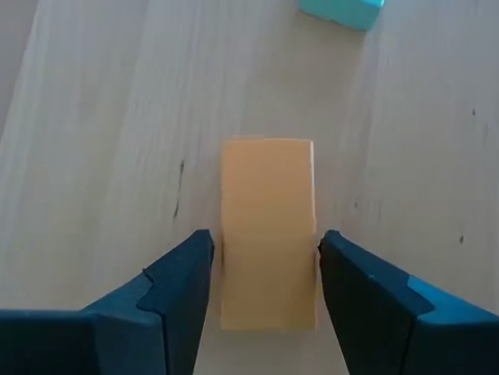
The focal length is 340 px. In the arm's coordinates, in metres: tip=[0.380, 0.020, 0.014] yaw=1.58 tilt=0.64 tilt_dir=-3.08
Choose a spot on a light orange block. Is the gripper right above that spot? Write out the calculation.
Light orange block: pixel (268, 225)
Spot straight below the gripper: (265, 250)
Offset right in the picture ≈ 0.001 m
Offset up in the picture ≈ 0.008 m
Picture right, in the arm's axes = (cos(yaw), sin(yaw)) = (cos(1.58), sin(1.58)) = (-0.009, 1.000)
Picture up, in the arm's axes = (-sin(yaw), cos(yaw)) = (-1.000, -0.009)
Move = offset right · picture right + offset up · picture up = 0.001 · (-0.009, 1.000) + 0.008 · (-1.000, -0.009) = (-0.008, 0.001) m
Goal = tip + move = (0.380, 0.020) + (-0.008, 0.001) = (0.372, 0.021) m
Length of the move = √((-0.008)² + 0.001²) = 0.008 m
Lined up (within 0.02 m)? 0.008 < 0.02, so yes
